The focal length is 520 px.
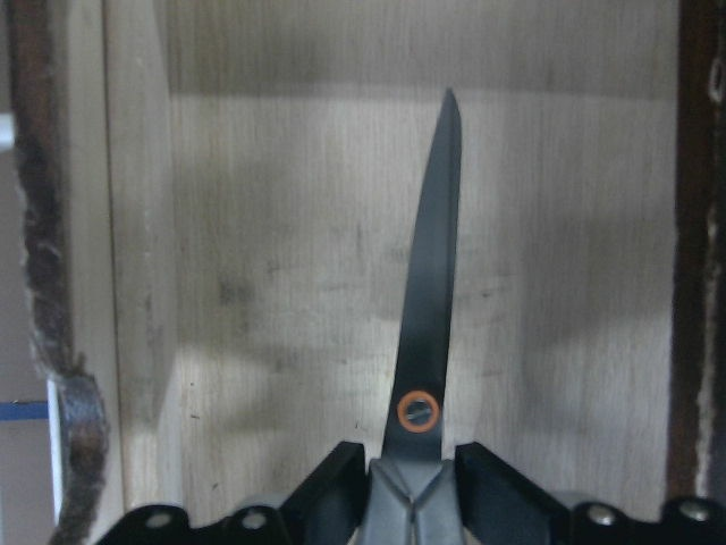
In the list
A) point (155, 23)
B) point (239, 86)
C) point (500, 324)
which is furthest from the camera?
point (500, 324)

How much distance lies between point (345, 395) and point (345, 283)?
0.04m

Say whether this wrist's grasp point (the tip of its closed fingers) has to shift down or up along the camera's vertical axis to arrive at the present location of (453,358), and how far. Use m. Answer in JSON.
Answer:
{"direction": "up", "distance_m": 0.025}

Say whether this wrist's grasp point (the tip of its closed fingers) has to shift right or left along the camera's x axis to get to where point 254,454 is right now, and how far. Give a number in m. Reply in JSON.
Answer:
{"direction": "left", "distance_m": 0.054}

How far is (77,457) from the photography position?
136 millimetres

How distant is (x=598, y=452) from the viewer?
0.22 meters

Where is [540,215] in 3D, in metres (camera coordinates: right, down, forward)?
(0.068, -0.022, 0.206)

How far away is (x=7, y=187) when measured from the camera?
27.2 cm

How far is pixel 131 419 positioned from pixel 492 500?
0.332ft

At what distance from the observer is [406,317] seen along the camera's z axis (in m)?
0.14

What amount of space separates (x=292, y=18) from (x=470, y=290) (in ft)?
0.39

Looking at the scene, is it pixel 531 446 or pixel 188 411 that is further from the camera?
pixel 531 446

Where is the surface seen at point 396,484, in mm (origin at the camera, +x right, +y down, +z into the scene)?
(8, 57, 140)

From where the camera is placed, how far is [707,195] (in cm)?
12.6

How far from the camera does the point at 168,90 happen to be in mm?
179

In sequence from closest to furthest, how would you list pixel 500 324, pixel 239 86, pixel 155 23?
pixel 155 23 → pixel 239 86 → pixel 500 324

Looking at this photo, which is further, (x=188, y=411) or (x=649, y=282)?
(x=649, y=282)

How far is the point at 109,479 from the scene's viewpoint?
5.57 inches

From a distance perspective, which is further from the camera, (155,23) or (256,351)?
(256,351)

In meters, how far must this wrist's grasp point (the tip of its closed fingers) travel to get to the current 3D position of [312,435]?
0.05

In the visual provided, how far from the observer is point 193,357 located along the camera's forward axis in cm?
18.9

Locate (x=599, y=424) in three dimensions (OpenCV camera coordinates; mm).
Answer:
(97, 64, 219)

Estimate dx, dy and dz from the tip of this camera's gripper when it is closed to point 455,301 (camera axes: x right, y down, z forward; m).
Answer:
(0.022, -0.047, 0.043)

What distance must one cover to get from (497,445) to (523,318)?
53mm

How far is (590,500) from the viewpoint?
112 mm

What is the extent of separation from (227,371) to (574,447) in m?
0.14

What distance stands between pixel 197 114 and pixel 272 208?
41 millimetres
